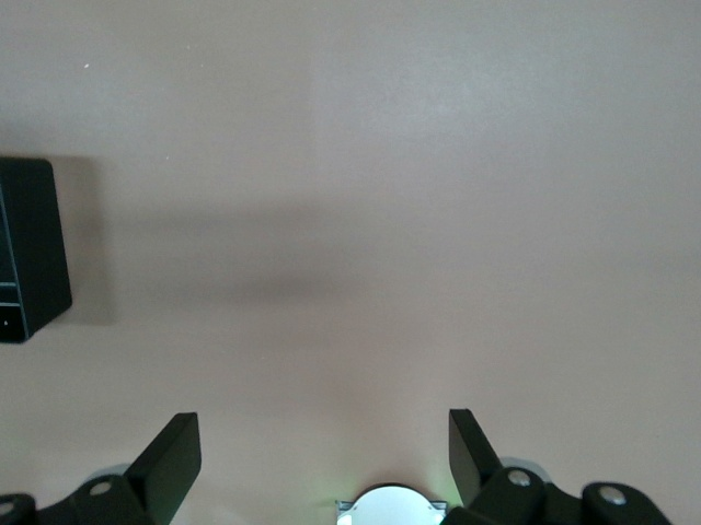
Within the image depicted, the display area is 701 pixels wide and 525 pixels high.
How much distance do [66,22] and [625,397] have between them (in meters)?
0.946

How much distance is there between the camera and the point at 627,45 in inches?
20.27

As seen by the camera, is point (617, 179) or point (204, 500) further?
point (204, 500)

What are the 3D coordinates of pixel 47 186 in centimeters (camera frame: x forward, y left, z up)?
(57.6, 42.0, 10.7)

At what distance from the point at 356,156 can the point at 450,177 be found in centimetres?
12.9

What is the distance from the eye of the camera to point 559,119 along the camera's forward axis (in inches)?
21.36

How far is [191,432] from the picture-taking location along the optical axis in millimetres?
144

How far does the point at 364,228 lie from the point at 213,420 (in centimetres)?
40.6

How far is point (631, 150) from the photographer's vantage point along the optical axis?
0.548 m

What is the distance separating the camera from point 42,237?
22.16 inches

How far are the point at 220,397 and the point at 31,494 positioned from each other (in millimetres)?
420

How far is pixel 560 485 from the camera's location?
696mm

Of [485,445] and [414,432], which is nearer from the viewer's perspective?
[485,445]

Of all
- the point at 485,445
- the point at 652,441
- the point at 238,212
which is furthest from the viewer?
the point at 652,441

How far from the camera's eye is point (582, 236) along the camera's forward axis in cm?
58.2

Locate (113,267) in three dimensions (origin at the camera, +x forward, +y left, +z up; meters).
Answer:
(0.627, 0.357, -0.005)

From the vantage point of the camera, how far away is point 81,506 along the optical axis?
97 millimetres

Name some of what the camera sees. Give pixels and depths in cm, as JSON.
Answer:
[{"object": "box", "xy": [27, 246], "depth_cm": 53.6}]
